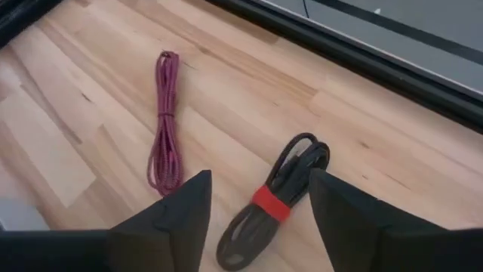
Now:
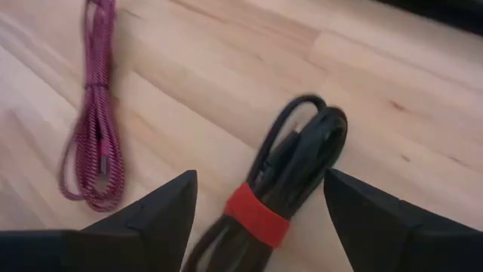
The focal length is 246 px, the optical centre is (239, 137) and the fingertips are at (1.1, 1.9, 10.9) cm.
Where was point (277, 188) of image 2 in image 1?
[284, 189]
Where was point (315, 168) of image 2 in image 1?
[308, 179]
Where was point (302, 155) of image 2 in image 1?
[300, 170]
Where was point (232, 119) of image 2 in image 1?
[256, 145]
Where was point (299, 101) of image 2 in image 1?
[301, 137]
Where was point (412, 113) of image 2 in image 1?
[373, 150]
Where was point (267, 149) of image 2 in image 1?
[278, 165]
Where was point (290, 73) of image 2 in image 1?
[296, 117]
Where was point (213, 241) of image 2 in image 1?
[242, 221]
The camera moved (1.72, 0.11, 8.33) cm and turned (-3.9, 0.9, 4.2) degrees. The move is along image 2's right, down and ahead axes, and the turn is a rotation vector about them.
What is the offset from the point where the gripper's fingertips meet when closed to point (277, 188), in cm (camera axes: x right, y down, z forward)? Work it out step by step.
Match in image 1: (284, 189)
Lens distortion: small
Without the rotation = (284, 189) rotated by (3.9, -0.9, -4.2) degrees = (283, 168)
Shift in y = 168 - 188 = -20 px
Pixels from centre = 168 - 137 = 31 px
Depth = (focal length · move down - pixels from centre · move ahead) / shift = (246 · 0.11 - 31 · 8.33) / (-20) = (27.06 - 258.23) / (-20) = -231.17 / (-20) = 11.6 cm
Right of the camera = (x - centre x) · depth / focal length = (277 - 239) · 11.6 / 246 = 1.8 cm
Down from the camera = (y - centre y) · depth / focal length = (188 - 137) · 11.6 / 246 = 2.4 cm
Offset = (right, down, depth) - fingertips = (1.8, 2.4, 11.6) - (1.1, 1.9, 10.9) = (0.7, 0.5, 0.7) cm
Would closing now pinch that exact spot? yes
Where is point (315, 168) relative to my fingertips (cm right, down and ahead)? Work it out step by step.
Match in image 1: (308, 179)
Lens distortion: small, but the point shifts too little to triangulate reliably
Depth by eye ≈ 11.7 cm
Right of the camera = (x - centre x) · depth / focal length = (315 - 239) · 11.7 / 246 = 3.6 cm
Down from the camera = (y - centre y) · depth / focal length = (168 - 137) · 11.7 / 246 = 1.5 cm
Offset = (right, down, depth) - fingertips = (3.6, 1.5, 11.7) - (1.1, 1.9, 10.9) = (2.5, -0.4, 0.8) cm
Would closing now pinch that exact spot? maybe
